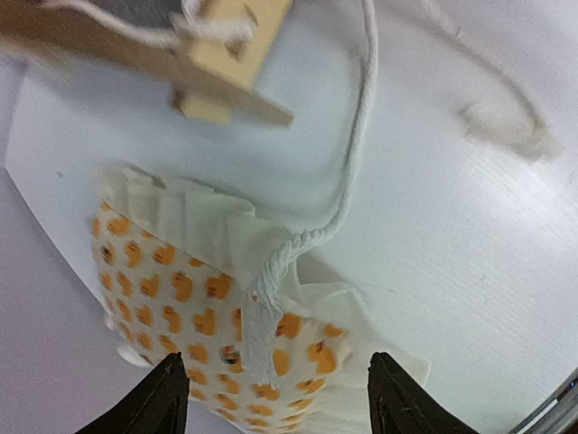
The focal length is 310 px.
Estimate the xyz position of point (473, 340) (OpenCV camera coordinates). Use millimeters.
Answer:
(136, 91, 174)

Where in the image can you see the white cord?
(357,153)

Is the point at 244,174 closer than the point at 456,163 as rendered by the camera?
No

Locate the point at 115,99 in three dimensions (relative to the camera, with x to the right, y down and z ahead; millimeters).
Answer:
(-163, -110, 261)

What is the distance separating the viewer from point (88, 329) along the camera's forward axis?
280mm

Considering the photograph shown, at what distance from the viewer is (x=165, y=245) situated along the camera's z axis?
7.90 inches

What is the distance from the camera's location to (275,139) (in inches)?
8.23

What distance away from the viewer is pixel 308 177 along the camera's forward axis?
0.204 m

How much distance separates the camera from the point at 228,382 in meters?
0.177

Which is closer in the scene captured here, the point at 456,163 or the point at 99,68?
the point at 456,163

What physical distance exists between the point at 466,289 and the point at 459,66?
14.7cm

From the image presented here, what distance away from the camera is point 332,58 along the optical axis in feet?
0.621

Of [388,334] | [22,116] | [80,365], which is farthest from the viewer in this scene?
[22,116]

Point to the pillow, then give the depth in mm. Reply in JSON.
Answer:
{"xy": [181, 307], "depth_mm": 188}

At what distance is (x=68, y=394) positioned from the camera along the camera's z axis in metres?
0.200

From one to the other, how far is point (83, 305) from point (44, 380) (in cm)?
11.7

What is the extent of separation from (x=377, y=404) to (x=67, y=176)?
369 mm

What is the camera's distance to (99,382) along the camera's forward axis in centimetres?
23.4

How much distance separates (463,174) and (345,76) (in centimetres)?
10.0
